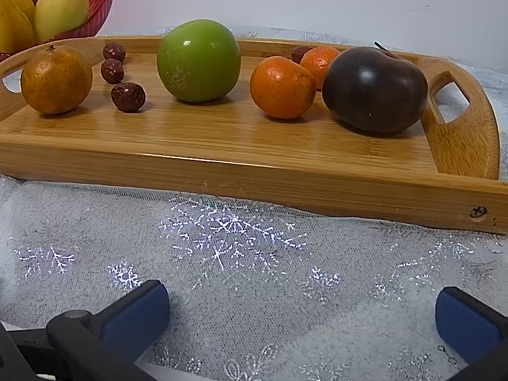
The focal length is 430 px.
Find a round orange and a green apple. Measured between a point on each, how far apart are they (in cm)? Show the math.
Round orange: at (281, 86), depth ~ 24.9 cm
Green apple: at (198, 55), depth ~ 25.9 cm
Gap across the image ~ 5.9 cm
Depth gap = 25.9 - 24.9 = 1.0 cm
Total distance = sqrt(gap across the image**2 + depth gap**2) = sqrt(5.9**2 + 1.0**2) = 6.0 cm
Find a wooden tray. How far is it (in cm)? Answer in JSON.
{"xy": [278, 172], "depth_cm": 18.0}
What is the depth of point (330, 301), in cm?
15.4
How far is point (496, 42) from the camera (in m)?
0.645
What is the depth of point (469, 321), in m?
0.105
